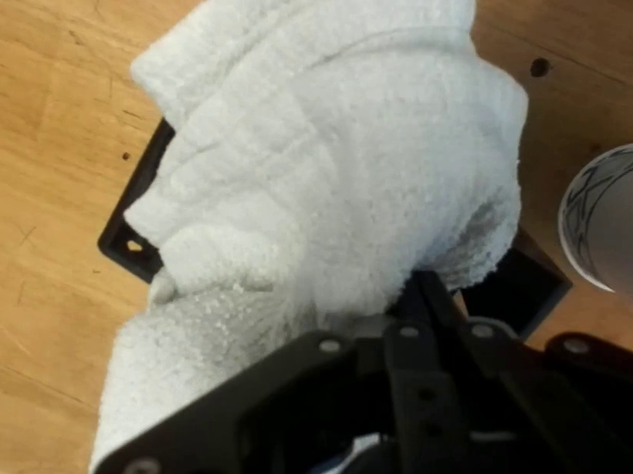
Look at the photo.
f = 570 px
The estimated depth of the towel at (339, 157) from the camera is 15.1 cm.
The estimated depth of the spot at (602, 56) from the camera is 27.2 cm.
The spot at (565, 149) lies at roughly 28.5 cm from the camera.
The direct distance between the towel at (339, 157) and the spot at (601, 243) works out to 15.9 cm.
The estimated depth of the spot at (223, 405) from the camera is 10.1 cm.
